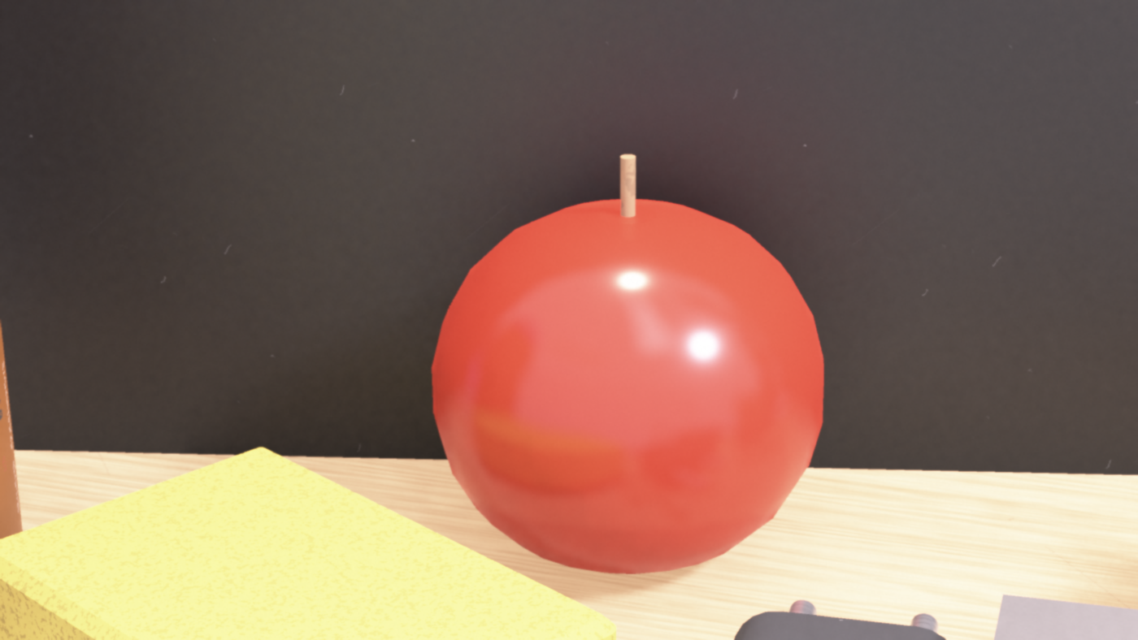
Say whether point (x=249, y=54) is located less than 100 centimetres from the camera that shot this. Format: JSON Answer: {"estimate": true}
What is the direct line distance between point (x=763, y=108) and point (x=324, y=436), in centimeters? Format: JSON Answer: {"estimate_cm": 10.6}
farther from camera: point (x=547, y=619) than point (x=206, y=130)? Format: JSON Answer: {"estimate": false}
Let me know the depth of point (x=565, y=270). Measure in centimeters. Format: JSON Answer: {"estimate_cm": 37.0}
What's the spatial distance between point (x=249, y=54) and point (x=206, y=130), in centimeters? Format: JSON Answer: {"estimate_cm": 1.7}
Between point (x=547, y=619) and point (x=565, y=270), what's the distance, in centimeters? Format: JSON Answer: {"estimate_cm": 6.8}
What is the depth value of point (x=763, y=108), in centimeters? Format: JSON Answer: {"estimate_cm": 41.0}
